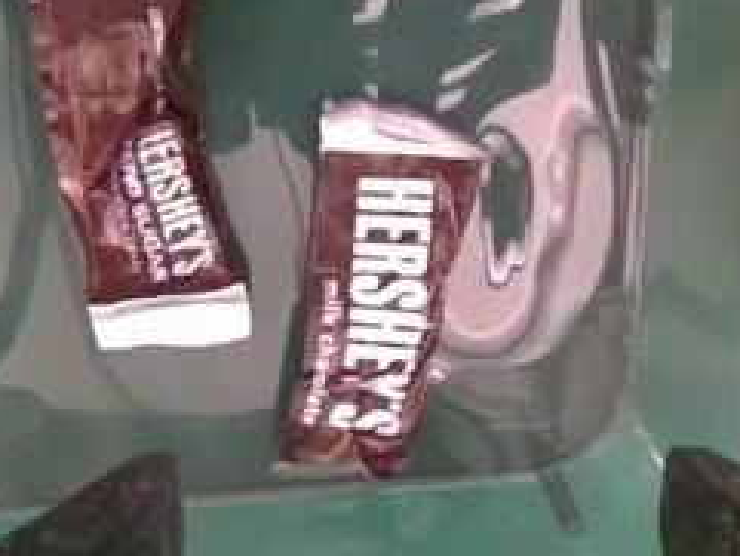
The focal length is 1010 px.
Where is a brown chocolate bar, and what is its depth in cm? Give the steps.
Location: (400, 164)
Edges: (357, 465), (407, 112)
Span in pixels = √((407 − 357)² + (465 − 112)²) = 357 px
Actual span ≈ 6.9 cm
Depth = focal length × actual span / span in pixels = 1010 × 6.9 / 357 = 19.5 cm
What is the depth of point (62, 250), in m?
0.20
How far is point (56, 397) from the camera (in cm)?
21.6
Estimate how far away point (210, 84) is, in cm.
19.1
